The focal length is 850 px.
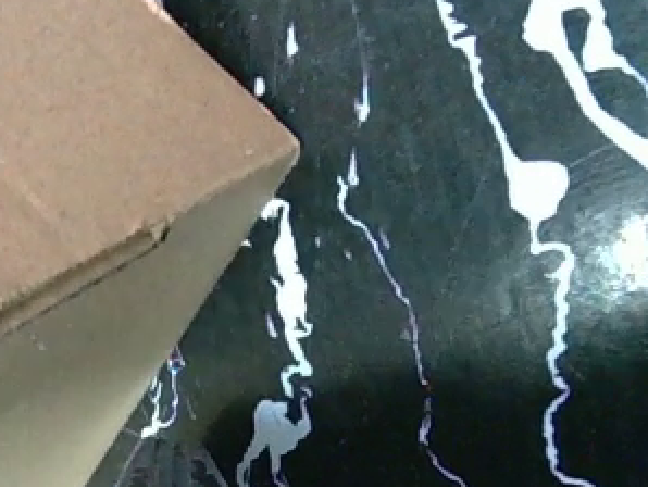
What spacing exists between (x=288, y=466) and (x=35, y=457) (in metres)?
0.042

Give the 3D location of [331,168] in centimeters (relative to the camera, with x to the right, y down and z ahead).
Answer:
(0.1, -1.0, 11.9)

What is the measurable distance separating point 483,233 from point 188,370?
0.061m

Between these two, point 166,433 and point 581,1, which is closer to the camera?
point 581,1

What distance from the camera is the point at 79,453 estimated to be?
0.409 feet

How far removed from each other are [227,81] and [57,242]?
4.5cm

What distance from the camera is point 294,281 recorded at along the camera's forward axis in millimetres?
126

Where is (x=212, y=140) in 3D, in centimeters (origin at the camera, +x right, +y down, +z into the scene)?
(-1.5, -1.3, 11.2)

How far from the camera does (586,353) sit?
3.93 inches

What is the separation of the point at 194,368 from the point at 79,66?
2.24 inches

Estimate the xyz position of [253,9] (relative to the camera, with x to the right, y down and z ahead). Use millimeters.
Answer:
(-10, -32, 123)

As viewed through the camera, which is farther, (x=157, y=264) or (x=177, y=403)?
(x=177, y=403)

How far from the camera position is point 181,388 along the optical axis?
0.147 meters

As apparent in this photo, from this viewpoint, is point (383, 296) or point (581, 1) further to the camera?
point (383, 296)

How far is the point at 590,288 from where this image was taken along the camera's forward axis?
0.323 ft

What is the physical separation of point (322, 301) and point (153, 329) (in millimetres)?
25

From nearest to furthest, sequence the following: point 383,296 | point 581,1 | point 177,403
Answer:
point 581,1
point 383,296
point 177,403

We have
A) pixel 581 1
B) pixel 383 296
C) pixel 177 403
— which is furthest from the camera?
pixel 177 403

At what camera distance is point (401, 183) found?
0.112m

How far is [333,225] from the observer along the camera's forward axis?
0.393ft

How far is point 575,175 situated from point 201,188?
0.042m

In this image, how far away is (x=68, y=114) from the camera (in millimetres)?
101

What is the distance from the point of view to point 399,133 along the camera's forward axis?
111 mm
